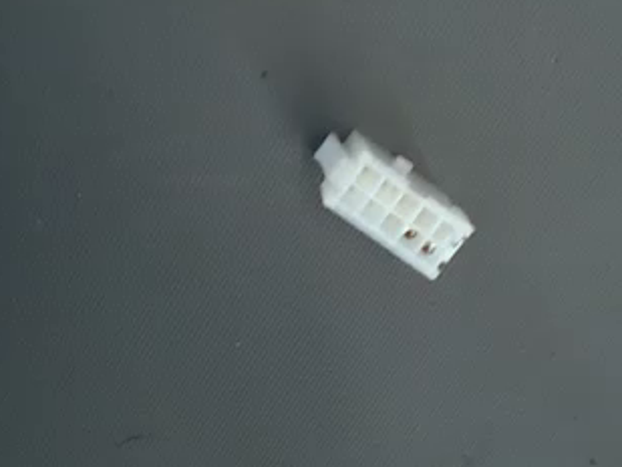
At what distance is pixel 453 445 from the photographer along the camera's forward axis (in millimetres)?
252

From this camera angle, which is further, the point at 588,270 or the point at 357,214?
the point at 588,270

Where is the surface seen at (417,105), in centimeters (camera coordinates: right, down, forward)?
(2.0, -2.4, 23.1)

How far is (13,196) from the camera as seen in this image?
0.764ft

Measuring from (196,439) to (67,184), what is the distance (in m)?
0.059

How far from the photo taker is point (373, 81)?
0.230 m

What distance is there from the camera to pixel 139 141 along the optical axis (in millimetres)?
231

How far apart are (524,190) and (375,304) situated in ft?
0.120

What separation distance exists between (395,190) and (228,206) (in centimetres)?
3.8

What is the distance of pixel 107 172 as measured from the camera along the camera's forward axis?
0.232m

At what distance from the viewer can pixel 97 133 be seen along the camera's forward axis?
0.230 m

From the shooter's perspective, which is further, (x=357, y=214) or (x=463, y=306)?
(x=463, y=306)

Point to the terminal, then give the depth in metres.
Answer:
[389, 200], 0.213 metres

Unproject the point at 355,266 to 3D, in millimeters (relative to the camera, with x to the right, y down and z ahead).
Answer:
(9, 7, 240)

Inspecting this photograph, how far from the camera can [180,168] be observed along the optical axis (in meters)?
0.233

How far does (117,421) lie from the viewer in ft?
0.811

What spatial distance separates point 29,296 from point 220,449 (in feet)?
0.165
